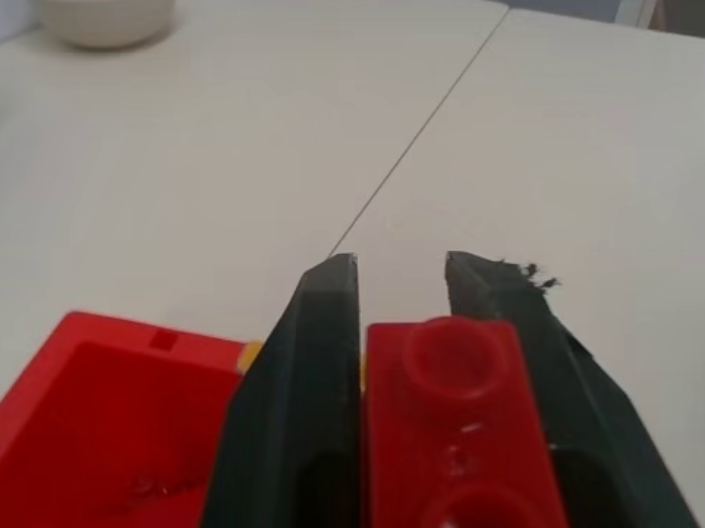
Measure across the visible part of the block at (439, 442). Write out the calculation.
True span ≈ 1.8 cm
Edge pixels: (365, 444), (544, 441)
Span in the image = √((544 − 365)² + (444 − 441)²) = 179 px
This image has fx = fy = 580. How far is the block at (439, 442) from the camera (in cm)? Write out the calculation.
Distance from the camera = focal length × true span / span in the image = 580 × 1.8 / 179 = 5.8 cm
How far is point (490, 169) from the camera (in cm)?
38.4
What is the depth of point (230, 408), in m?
0.066
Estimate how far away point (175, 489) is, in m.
0.197
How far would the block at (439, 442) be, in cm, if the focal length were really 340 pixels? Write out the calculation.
Distance from the camera = focal length × true span / span in the image = 340 × 1.8 / 179 = 3.4 cm
